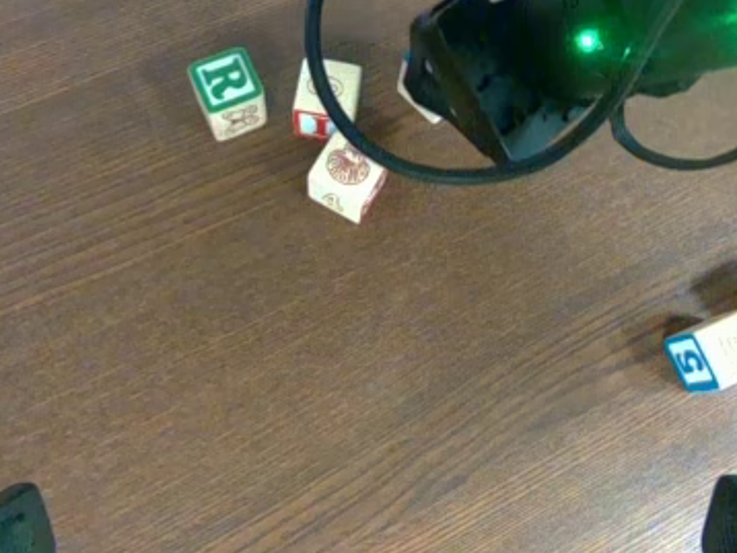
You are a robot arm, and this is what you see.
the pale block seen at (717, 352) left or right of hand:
Right
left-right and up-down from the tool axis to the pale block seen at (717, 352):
16 cm to the right, 10 cm down
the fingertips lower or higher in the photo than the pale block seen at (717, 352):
Lower
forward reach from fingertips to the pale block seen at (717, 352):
20 cm
